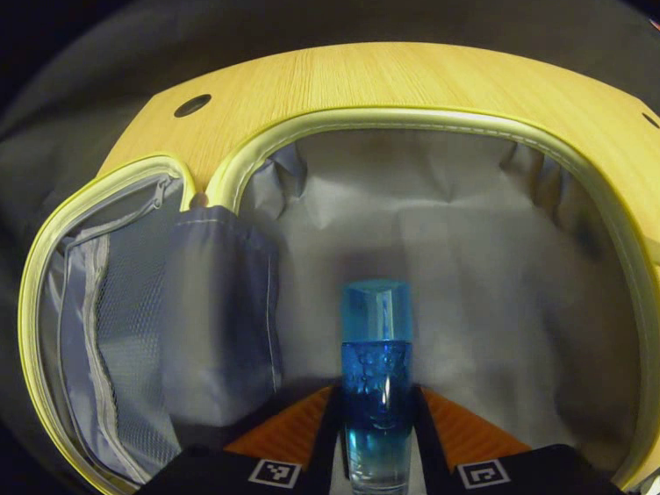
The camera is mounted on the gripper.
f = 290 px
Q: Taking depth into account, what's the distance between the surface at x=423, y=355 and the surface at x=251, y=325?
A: approximately 99 millimeters
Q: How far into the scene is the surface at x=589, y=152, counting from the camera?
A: approximately 208 millimeters
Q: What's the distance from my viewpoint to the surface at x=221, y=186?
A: approximately 138 millimeters
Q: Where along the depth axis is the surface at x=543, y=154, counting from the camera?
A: approximately 136 millimeters
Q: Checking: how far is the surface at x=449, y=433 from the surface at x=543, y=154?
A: approximately 191 millimeters
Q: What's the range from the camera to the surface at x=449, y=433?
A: approximately 79 millimeters
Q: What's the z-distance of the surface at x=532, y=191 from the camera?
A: approximately 158 millimeters
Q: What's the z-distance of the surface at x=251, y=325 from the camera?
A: approximately 130 millimeters
